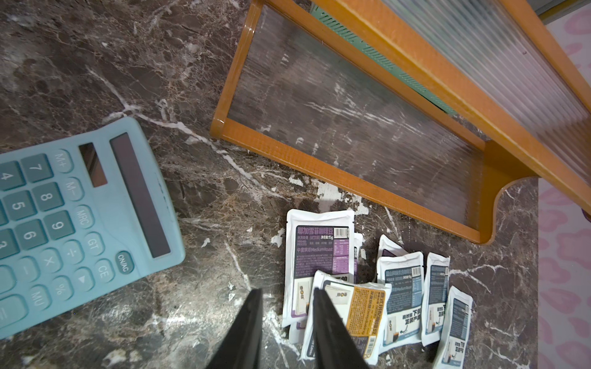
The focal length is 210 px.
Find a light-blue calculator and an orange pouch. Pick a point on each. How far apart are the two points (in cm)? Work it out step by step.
Light-blue calculator: at (80, 216), depth ≈ 15.8 cm
Orange pouch: at (362, 315), depth ≈ 24.8 cm
Offset across the image ≈ 27.7 cm
Depth offset = 24.8 - 15.8 = 9.0 cm
Total distance = sqrt(offset across the image^2 + depth offset^2) = sqrt(27.7^2 + 9.0^2) = 29.1 cm
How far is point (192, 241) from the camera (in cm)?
21.0
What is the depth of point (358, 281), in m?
0.292
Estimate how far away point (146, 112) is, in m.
0.204
